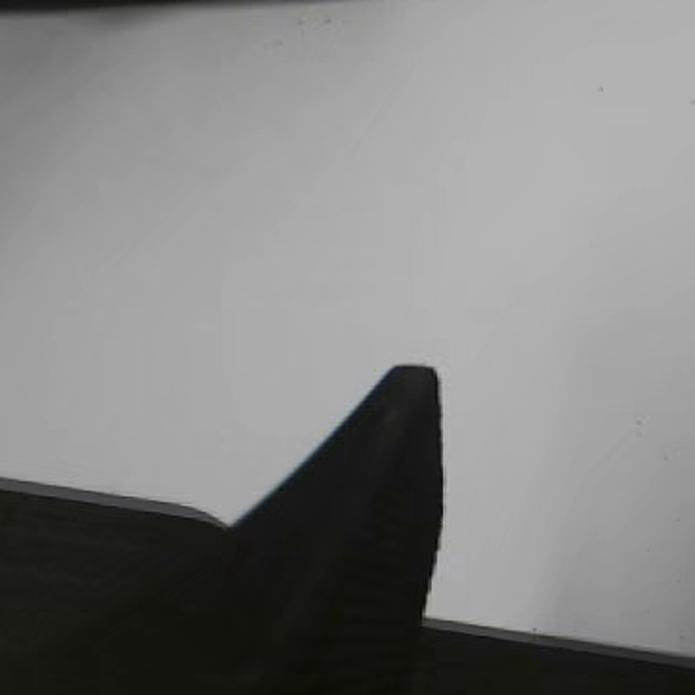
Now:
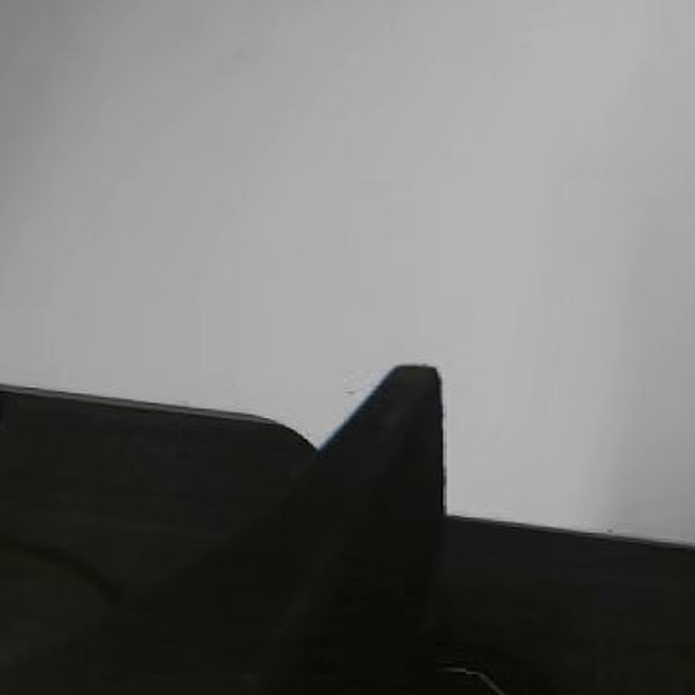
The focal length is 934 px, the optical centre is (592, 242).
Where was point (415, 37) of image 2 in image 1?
[375, 164]
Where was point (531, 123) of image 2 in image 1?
[478, 244]
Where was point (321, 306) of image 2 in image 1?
[263, 402]
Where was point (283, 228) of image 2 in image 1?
[233, 328]
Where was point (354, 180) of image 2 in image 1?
[306, 287]
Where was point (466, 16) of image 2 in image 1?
[424, 149]
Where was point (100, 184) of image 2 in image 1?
[57, 280]
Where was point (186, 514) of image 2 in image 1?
[103, 602]
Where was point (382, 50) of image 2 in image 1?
[344, 174]
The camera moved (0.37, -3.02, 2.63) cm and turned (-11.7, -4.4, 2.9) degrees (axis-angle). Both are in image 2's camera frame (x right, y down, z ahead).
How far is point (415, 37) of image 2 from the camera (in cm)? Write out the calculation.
Match in image 1: (375, 164)
Lens distortion: small
Corrected for the turn = (375, 164) rotated by (11.7, 4.4, -2.9) degrees = (434, -22)
Shift in y = -22 - 37 = -59 px
Pixels from centre = -22 - 242 = -264 px
Depth = (focal length * move down - pixels from centre * move ahead) / shift = (934 * (-3.02) - (-264) * 2.63) / (-59) = (-2820.68 - (-694.32)) / (-59) = -2126.36 / (-59) = 36.0 cm
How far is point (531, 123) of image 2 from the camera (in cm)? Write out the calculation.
Match in image 1: (478, 244)
Lens distortion: small
Corrected for the turn = (478, 244) rotated by (11.7, 4.4, -2.9) degrees = (544, 55)
Shift in y = 55 - 123 = -68 px
Pixels from centre = 55 - 242 = -187 px
Depth = (focal length * move down - pixels from centre * move ahead) / shift = (934 * (-3.02) - (-187) * 2.63) / (-68) = (-2820.68 - (-491.81)) / (-68) = -2328.87 / (-68) = 34.2 cm
